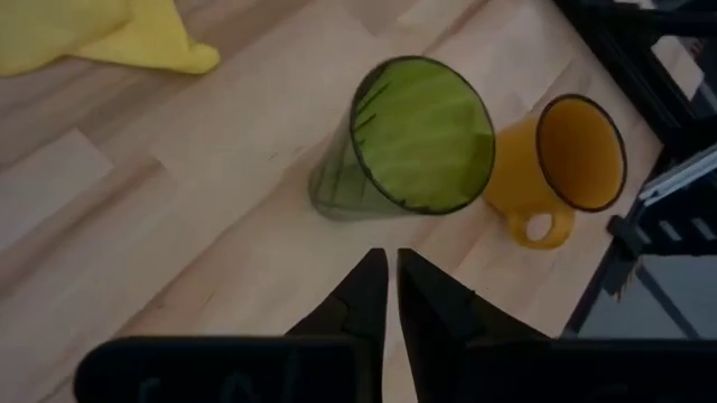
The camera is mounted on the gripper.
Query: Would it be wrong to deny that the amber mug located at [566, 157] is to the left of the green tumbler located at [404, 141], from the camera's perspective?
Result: no
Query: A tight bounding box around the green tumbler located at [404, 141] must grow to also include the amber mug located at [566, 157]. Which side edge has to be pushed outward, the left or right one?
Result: right
